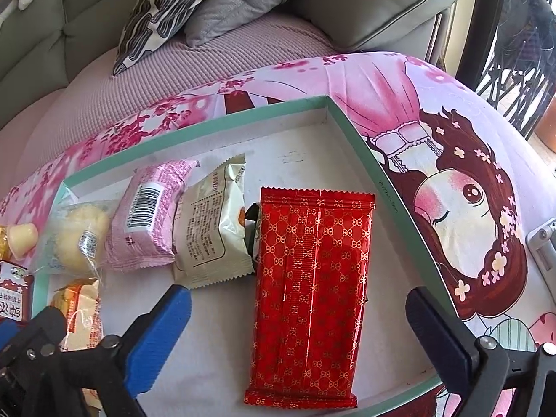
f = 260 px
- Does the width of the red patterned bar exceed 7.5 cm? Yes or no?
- no
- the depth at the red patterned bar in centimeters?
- about 12.2 cm
